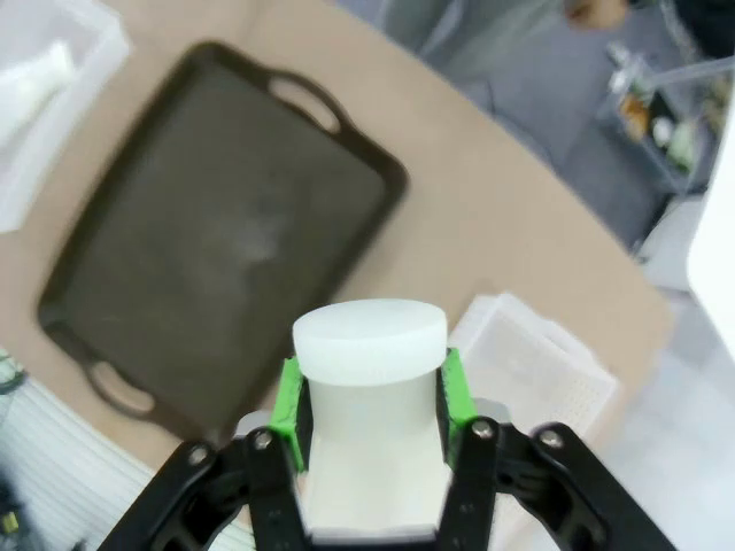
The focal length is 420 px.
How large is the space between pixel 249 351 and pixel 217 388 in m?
0.059

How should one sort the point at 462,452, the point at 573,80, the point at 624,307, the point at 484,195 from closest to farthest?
the point at 462,452, the point at 484,195, the point at 624,307, the point at 573,80

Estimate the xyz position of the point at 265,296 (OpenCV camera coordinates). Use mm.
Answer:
(-109, 11, 434)

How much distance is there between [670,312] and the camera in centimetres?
52.6

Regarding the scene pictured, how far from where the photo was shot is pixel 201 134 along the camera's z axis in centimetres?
40.5

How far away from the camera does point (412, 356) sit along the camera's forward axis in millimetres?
116

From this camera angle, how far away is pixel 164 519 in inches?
2.98

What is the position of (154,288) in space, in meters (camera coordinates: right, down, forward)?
(-0.234, 0.003, 0.415)

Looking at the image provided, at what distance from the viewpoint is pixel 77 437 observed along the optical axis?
1.812 feet

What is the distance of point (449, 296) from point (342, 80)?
0.273 metres

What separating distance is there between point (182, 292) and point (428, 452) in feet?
1.214

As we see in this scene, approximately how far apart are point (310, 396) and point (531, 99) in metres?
1.533

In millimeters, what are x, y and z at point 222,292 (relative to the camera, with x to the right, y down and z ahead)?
(-156, 7, 427)

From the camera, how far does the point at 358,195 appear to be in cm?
43.6

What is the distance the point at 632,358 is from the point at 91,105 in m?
0.795

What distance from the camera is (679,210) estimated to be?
136.1 cm

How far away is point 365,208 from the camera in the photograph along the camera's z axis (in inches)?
17.27

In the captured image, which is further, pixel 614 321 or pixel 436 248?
pixel 614 321

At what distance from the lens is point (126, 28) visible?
37.3 centimetres

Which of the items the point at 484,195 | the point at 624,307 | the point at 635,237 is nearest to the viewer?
the point at 484,195

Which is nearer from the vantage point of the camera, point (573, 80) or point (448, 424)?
point (448, 424)

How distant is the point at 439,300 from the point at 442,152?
0.168 meters

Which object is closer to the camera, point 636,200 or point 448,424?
point 448,424
